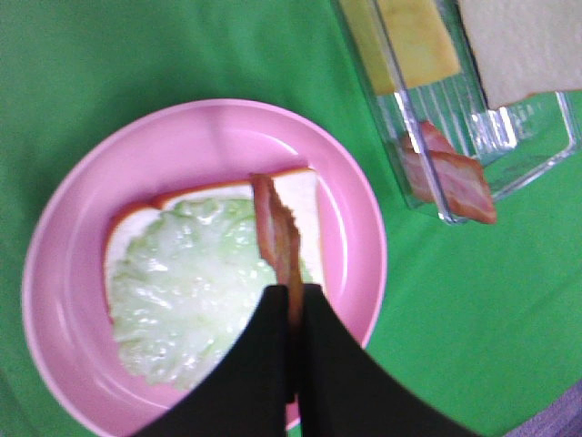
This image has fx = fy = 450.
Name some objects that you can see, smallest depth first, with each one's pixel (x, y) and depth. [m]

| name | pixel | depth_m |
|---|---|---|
| pink plate | [67, 327] | 0.246 |
| yellow cheese slice | [426, 54] | 0.259 |
| white bread slice | [296, 189] | 0.283 |
| white bread slice | [521, 49] | 0.319 |
| clear plastic container | [519, 143] | 0.382 |

